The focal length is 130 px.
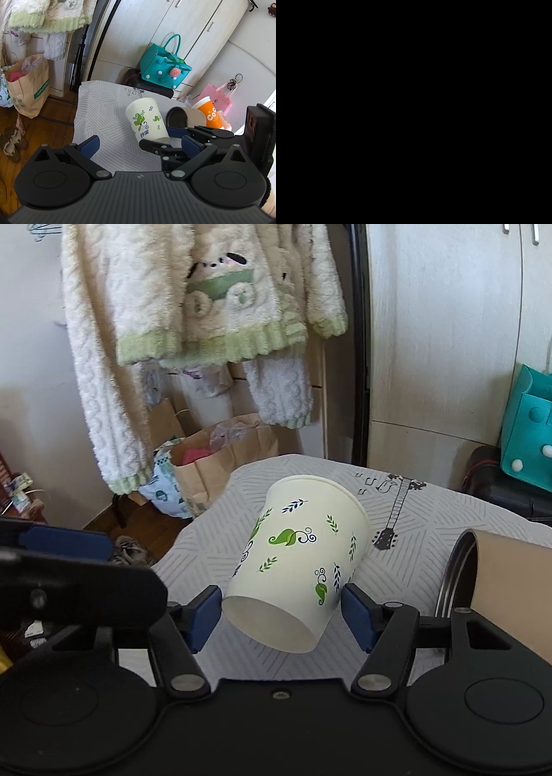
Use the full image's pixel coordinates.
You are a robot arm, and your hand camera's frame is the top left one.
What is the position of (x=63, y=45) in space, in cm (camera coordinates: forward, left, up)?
(64.2, 47.5, 38.5)

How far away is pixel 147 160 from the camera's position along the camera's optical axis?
23.7 centimetres

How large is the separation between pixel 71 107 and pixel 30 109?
17.15 inches

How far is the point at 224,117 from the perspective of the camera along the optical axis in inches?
18.20

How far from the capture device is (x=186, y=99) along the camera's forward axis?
1.27 meters

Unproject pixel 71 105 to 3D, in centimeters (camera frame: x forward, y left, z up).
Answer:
(103.6, 60.1, 0.8)

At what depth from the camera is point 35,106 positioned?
2.051 feet

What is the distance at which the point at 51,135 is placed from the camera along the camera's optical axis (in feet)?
2.53

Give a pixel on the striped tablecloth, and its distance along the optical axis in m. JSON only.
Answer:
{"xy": [103, 117], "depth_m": 0.261}

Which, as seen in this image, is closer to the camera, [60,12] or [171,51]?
[60,12]

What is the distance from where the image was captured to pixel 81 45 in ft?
2.94

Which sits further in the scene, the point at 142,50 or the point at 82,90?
the point at 142,50

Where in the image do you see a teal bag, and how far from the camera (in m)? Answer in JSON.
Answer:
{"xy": [164, 72], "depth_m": 0.777}

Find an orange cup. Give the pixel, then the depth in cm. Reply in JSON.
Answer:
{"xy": [209, 115], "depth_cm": 39.8}

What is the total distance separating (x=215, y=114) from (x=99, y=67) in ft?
2.51

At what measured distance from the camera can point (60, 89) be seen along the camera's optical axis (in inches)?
38.61

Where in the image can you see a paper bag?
(27, 86)

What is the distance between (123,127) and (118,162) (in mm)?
79

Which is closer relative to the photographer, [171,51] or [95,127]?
[95,127]

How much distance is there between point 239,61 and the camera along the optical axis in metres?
0.83
